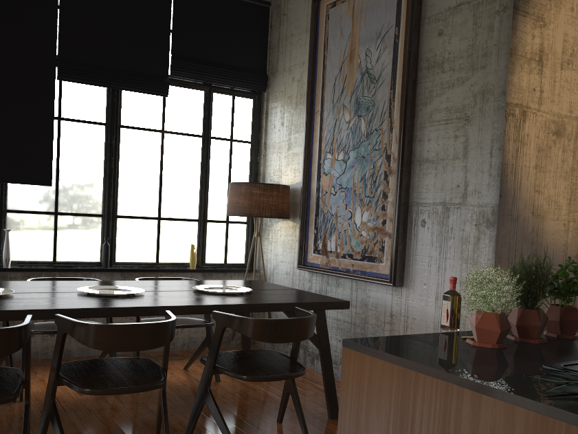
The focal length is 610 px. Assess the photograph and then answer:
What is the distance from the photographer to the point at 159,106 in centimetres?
727

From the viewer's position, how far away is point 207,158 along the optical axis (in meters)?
7.56

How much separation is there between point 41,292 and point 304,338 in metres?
2.06

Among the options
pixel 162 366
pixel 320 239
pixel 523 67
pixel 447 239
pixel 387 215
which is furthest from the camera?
pixel 320 239

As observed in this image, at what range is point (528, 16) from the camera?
4.88 metres

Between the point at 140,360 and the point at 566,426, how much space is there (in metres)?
3.42

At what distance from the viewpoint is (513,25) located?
479 cm

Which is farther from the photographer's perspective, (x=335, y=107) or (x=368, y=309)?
(x=335, y=107)

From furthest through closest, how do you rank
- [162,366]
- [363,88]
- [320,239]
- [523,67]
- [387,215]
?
[320,239], [363,88], [387,215], [523,67], [162,366]

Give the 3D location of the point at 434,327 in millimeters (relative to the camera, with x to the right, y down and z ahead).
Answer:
(1257, 956, 5252)

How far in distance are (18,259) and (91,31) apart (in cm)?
261

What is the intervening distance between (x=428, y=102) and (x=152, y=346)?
3284 millimetres

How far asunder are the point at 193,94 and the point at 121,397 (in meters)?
3.79

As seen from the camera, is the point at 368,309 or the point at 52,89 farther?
the point at 52,89

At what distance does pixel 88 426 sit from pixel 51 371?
982mm

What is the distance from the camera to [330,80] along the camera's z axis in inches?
263

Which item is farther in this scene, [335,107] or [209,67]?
[209,67]

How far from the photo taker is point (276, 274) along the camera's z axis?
297 inches

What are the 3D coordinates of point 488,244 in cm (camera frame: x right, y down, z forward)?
(157, 22, 482)

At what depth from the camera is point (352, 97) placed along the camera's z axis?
632cm

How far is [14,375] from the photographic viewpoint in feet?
12.2

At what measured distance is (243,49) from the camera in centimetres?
774

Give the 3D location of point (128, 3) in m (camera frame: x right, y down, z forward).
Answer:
(-1.81, -2.39, 6.96)
